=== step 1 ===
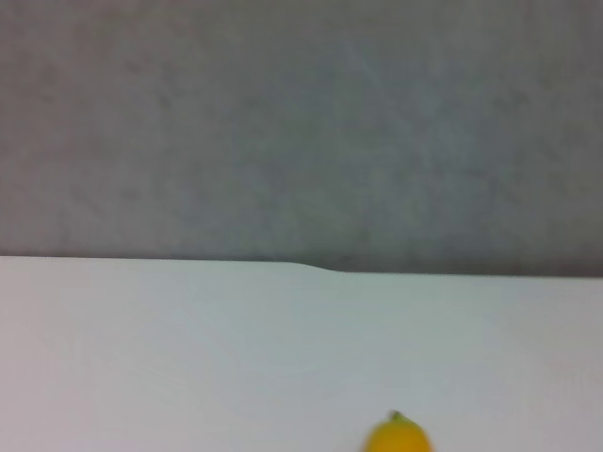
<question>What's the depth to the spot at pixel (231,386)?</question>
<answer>Approximately 16.2in.</answer>
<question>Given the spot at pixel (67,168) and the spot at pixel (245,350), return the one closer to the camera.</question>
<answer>The spot at pixel (245,350).</answer>
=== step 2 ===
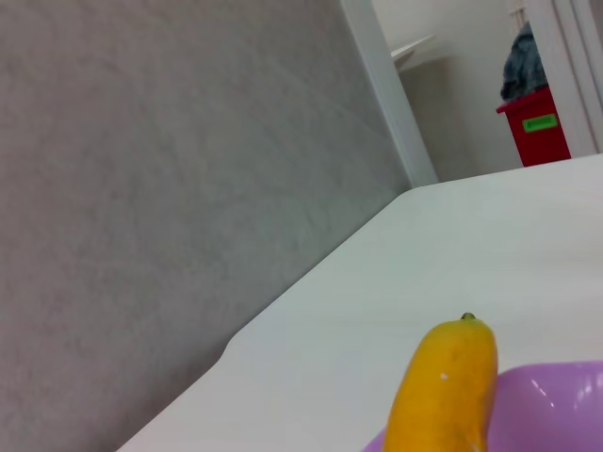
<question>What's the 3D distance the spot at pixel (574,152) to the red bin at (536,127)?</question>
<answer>Approximately 13.0in.</answer>
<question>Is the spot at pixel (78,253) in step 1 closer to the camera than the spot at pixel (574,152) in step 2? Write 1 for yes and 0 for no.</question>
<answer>1</answer>
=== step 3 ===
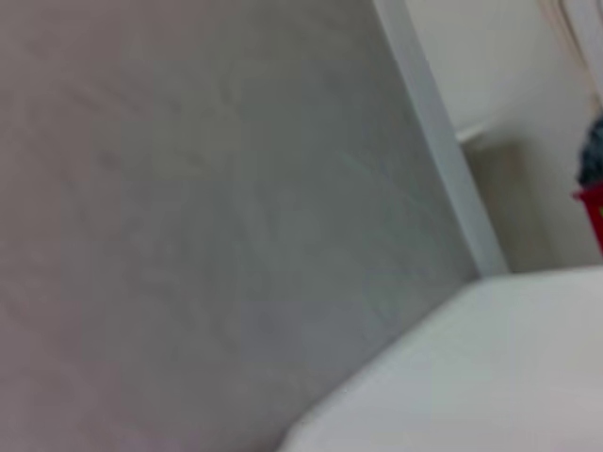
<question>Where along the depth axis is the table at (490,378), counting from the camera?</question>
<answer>Approximately 24.3in.</answer>
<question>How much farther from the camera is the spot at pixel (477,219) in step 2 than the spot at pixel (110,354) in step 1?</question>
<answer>8.9in.</answer>
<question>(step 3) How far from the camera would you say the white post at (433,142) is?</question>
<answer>Approximately 35.6in.</answer>
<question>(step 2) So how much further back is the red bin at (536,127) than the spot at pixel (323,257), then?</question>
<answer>Approximately 56.4in.</answer>
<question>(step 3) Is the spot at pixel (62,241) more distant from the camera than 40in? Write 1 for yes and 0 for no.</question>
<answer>0</answer>
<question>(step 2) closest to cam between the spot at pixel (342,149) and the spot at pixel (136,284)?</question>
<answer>The spot at pixel (136,284).</answer>
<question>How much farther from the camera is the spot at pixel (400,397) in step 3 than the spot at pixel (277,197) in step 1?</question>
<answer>4.3in.</answer>
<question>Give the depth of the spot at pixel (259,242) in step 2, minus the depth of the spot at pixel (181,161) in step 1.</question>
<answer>6.3in.</answer>
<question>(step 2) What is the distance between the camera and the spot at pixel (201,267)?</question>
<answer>Approximately 24.4in.</answer>
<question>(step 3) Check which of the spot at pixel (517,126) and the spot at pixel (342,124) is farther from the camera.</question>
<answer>The spot at pixel (517,126).</answer>
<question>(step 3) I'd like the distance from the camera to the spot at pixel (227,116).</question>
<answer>Approximately 25.4in.</answer>
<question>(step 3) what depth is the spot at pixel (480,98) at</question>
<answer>Approximately 98.1in.</answer>
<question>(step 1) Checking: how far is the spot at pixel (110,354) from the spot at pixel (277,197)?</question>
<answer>Approximately 8.1in.</answer>
